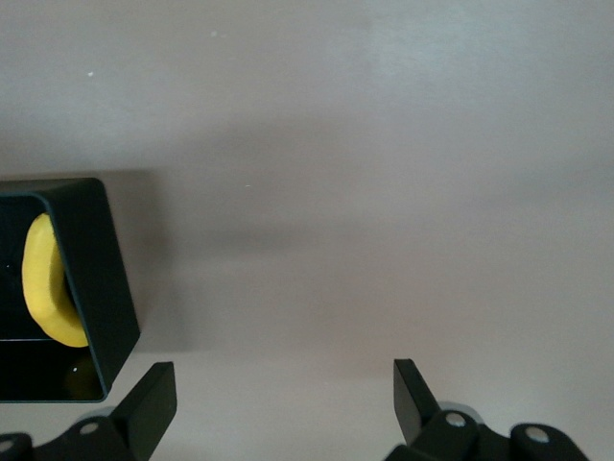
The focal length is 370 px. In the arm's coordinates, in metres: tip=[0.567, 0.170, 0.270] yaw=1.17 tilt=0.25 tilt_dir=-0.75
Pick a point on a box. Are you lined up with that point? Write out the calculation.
Box: at (91, 279)
Spot straight below the gripper: (317, 202)
Offset right in the image ~ -0.233 m
Offset up in the image ~ -0.064 m
Image right, in the arm's axes = (cos(yaw), sin(yaw)) = (cos(1.17), sin(1.17)) = (0.390, 0.921)
Image up, in the arm's axes = (-sin(yaw), cos(yaw)) = (-0.921, 0.390)
Move = offset right * image right + offset up * image up = -0.233 * (0.390, 0.921) + (-0.064) * (-0.921, 0.390) = (-0.032, -0.240) m
Target = tip + move = (0.567, 0.170) + (-0.032, -0.240) = (0.535, -0.070) m
Length of the move = sqrt((-0.032)**2 + (-0.240)**2) = 0.242 m
Lined up (within 0.02 m)? 0.242 >= 0.02, so no
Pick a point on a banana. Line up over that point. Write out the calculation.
Banana: at (43, 282)
Spot straight below the gripper: (317, 202)
Offset right in the image ~ -0.324 m
Offset up in the image ~ -0.089 m
Image right, in the arm's axes = (cos(yaw), sin(yaw)) = (cos(1.17), sin(1.17)) = (0.390, 0.921)
Image up, in the arm's axes = (-sin(yaw), cos(yaw)) = (-0.921, 0.390)
Move = offset right * image right + offset up * image up = -0.324 * (0.390, 0.921) + (-0.089) * (-0.921, 0.390) = (-0.044, -0.333) m
Target = tip + move = (0.567, 0.170) + (-0.044, -0.333) = (0.523, -0.163) m
Length of the move = sqrt((-0.044)**2 + (-0.333)**2) = 0.336 m
Lined up before the move (within 0.02 m)? 0.336 >= 0.02, so no
